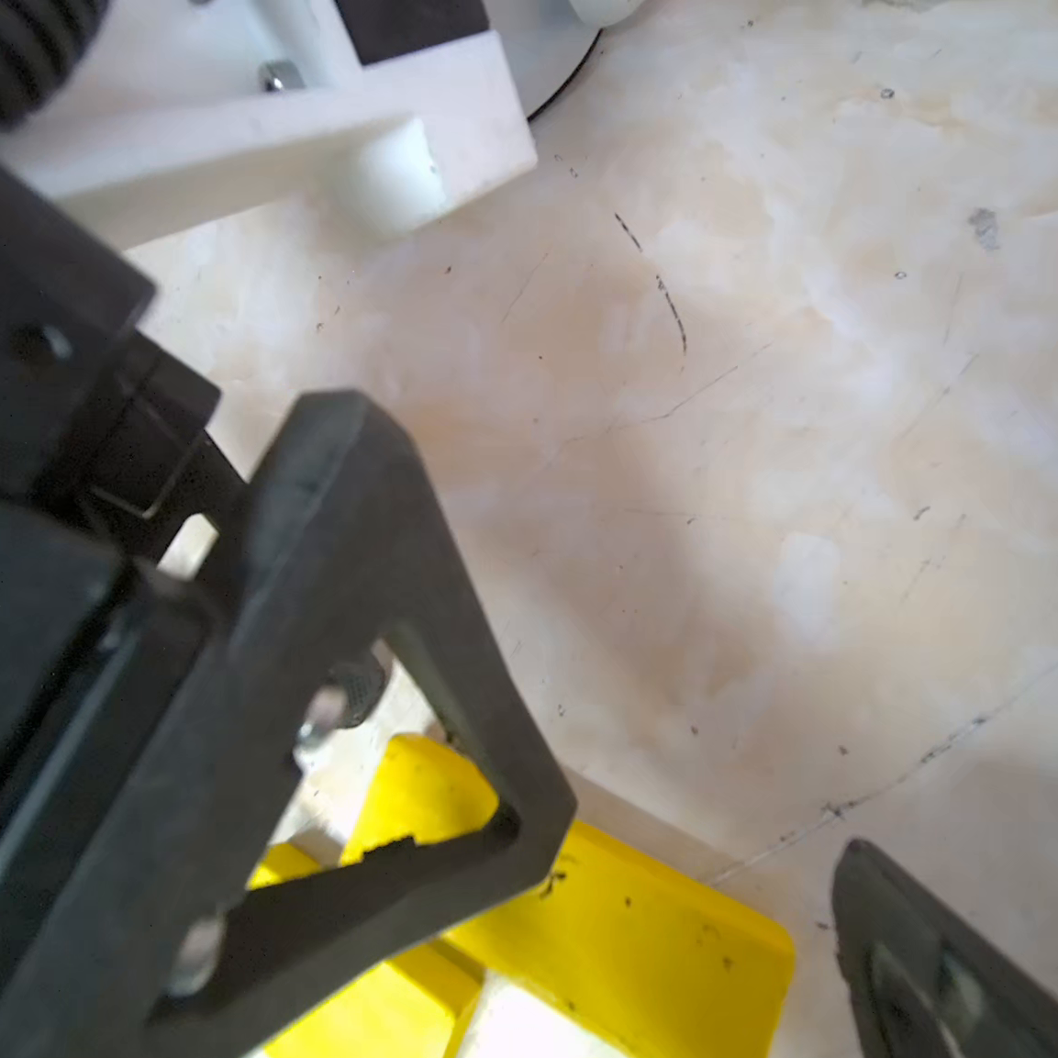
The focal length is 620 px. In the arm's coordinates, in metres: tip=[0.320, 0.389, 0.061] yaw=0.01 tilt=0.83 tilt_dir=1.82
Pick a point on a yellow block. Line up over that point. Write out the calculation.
Yellow block: pixel (640, 953)
Going straight down, the gripper lands at: (530, 885)
Gap right in the picture ≈ 0.017 m
Gap up in the picture ≈ -0.013 m
Picture right, in the arm's axes = (cos(yaw), sin(yaw)) = (cos(0.01), sin(0.01)) = (1.000, 0.010)
Picture up, in the arm's axes = (-sin(yaw), cos(yaw)) = (-0.010, 1.000)
Move = gap right × picture right + gap up × picture up = 0.017 × (1.000, 0.010) + (-0.013) × (-0.010, 1.000) = (0.017, -0.013) m
Goal = tip + move = (0.320, 0.389) + (0.017, -0.013) = (0.337, 0.376) m
Length of the move = √(0.017² + (-0.013)²) = 0.021 m
Lined up before the move (within 0.02 m)? 0.021 ≥ 0.02, so no
